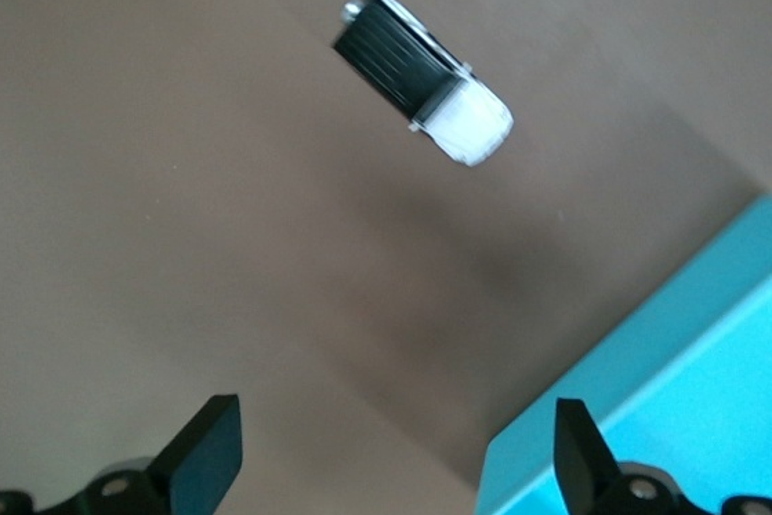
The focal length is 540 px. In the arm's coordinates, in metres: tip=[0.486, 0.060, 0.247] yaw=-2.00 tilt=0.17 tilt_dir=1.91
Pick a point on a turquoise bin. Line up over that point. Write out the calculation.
Turquoise bin: pixel (734, 384)
Where the gripper would land: (460, 220)
Error right in the image ~ 0.213 m
Error up in the image ~ -0.129 m
Image right, in the arm's axes = (cos(yaw), sin(yaw)) = (cos(-2.00), sin(-2.00)) = (-0.416, -0.909)
Image up, in the arm's axes = (-sin(yaw), cos(yaw)) = (0.909, -0.416)
Move = error right * image right + error up * image up = 0.213 * (-0.416, -0.909) + (-0.129) * (0.909, -0.416) = (-0.206, -0.140) m
Target = tip + move = (0.486, 0.060) + (-0.206, -0.140) = (0.280, -0.080) m
Distance to move = sqrt((-0.206)**2 + (-0.140)**2) = 0.249 m
Lined up before the move (within 0.02 m)? 0.249 >= 0.02, so no
